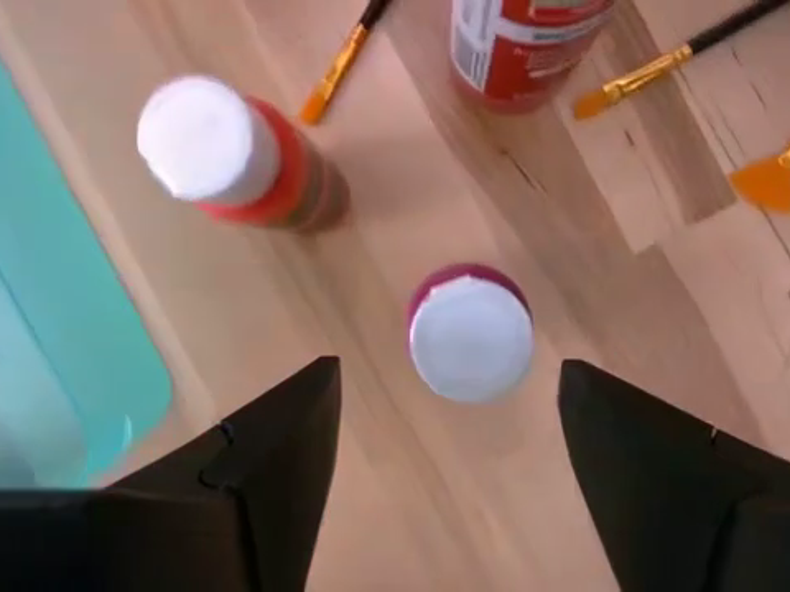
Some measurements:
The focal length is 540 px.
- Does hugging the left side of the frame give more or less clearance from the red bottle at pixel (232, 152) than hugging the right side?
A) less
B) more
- A) less
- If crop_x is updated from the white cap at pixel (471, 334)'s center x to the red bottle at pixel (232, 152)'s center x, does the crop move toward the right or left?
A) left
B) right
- A) left
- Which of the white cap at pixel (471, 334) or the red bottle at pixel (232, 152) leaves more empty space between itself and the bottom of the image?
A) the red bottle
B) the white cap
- A) the red bottle
